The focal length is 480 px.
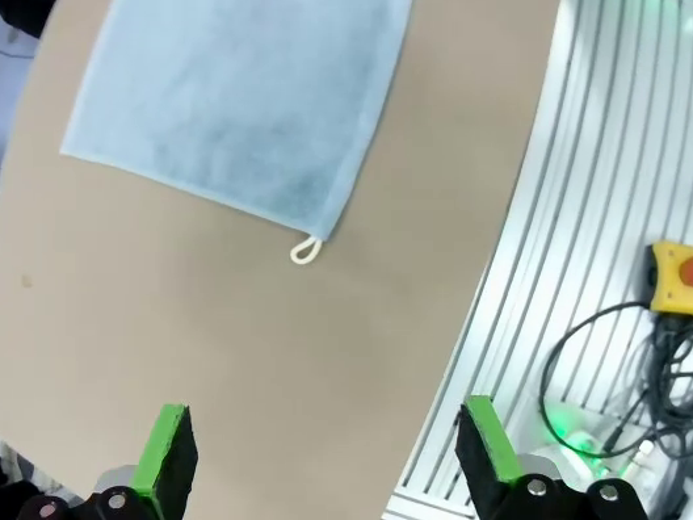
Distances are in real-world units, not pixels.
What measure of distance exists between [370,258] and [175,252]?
0.198 meters

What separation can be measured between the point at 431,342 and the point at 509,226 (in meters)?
0.198

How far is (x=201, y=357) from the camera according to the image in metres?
0.464

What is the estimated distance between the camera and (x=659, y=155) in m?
0.501

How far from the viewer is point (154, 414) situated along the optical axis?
1.566ft

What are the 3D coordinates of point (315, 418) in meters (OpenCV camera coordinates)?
(-0.029, 0.153, 0.446)

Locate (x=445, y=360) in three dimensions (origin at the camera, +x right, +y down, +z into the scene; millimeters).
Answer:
(91, 91, 423)

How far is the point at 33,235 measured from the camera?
19.60 inches

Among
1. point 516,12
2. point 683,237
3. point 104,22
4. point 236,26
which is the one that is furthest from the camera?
point 683,237

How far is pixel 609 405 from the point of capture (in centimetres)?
52.5

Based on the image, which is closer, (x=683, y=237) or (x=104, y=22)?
(x=104, y=22)

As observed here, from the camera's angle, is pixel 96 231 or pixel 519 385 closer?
pixel 96 231

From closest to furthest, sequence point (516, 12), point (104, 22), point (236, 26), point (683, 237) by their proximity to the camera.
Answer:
point (516, 12) < point (236, 26) < point (104, 22) < point (683, 237)

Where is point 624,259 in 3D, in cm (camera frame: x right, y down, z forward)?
(34.0, -0.4, 51.7)

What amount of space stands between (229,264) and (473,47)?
311mm

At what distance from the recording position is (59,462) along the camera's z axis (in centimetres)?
50.9

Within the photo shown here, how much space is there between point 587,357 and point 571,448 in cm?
11.2

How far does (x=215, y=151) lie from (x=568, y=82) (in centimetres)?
42.2

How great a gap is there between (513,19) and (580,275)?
0.304 metres

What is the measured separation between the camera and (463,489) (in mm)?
563

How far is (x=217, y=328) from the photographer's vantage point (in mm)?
459

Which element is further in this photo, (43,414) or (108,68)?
(43,414)

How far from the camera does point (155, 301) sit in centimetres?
47.0
